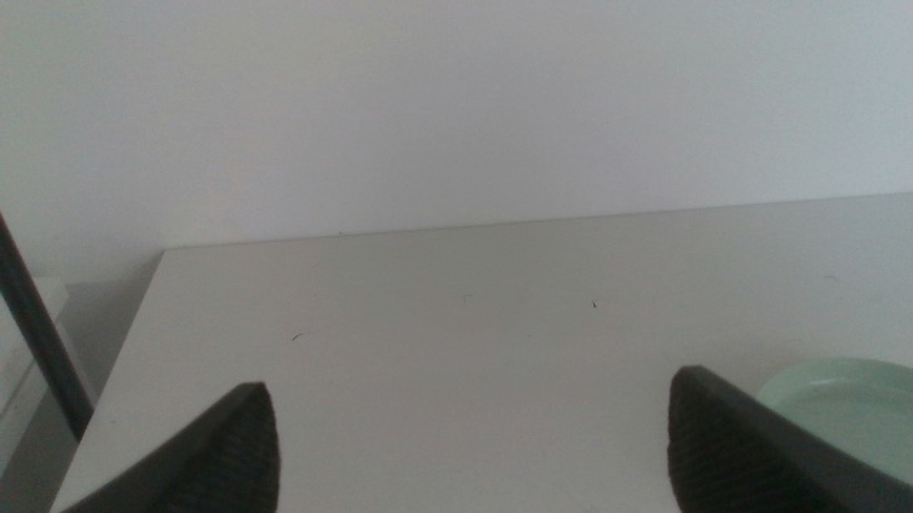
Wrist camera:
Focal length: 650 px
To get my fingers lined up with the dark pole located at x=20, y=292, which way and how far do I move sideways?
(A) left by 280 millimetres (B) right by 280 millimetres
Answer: A
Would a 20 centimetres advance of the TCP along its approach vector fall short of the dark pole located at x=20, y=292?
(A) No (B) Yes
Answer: B
